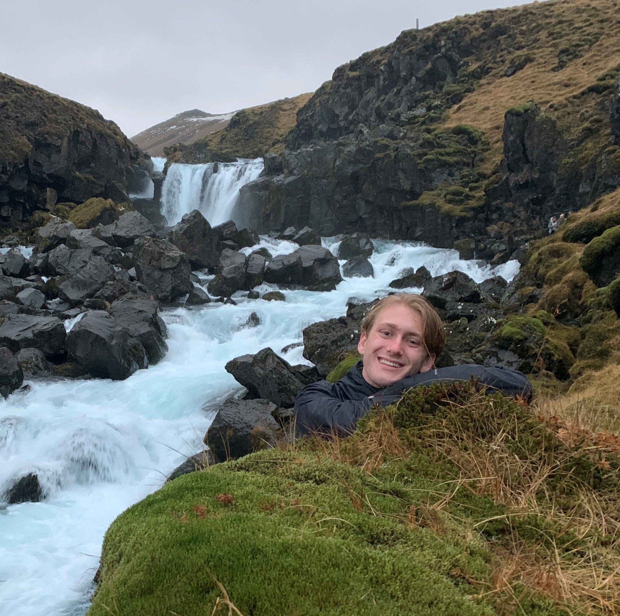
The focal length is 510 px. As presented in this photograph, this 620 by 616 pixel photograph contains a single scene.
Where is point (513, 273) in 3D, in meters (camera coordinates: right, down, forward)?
(10.34, -1.75, 25.91)

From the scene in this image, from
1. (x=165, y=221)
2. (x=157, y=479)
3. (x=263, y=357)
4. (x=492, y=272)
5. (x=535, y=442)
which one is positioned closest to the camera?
(x=535, y=442)

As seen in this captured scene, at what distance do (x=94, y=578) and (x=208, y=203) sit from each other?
49.8 m

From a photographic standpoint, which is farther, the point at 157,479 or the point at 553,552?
the point at 157,479

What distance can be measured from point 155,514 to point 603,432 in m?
3.19

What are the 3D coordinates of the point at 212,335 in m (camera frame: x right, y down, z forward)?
(-4.40, 1.26, 22.88)

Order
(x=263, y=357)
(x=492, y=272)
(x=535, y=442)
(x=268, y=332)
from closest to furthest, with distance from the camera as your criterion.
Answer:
(x=535, y=442), (x=263, y=357), (x=268, y=332), (x=492, y=272)

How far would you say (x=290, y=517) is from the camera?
107 inches

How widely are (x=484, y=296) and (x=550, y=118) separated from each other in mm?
22151

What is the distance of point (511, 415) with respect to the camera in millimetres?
3623

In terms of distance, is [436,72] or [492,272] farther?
[436,72]

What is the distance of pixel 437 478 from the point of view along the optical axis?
3.36m

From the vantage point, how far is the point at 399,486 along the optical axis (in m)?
3.20

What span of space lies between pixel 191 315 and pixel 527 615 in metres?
23.2

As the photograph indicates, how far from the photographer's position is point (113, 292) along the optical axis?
23625mm

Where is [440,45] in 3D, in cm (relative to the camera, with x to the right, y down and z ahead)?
(1587, -3200, 6206)

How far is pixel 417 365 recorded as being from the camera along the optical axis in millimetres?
4195

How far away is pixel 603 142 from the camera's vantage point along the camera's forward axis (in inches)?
1287

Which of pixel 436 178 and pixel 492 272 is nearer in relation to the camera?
pixel 492 272

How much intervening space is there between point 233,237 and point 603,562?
33.5 metres

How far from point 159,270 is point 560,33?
2171 inches

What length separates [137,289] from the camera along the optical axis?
24.7 meters

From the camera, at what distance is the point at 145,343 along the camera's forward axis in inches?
768
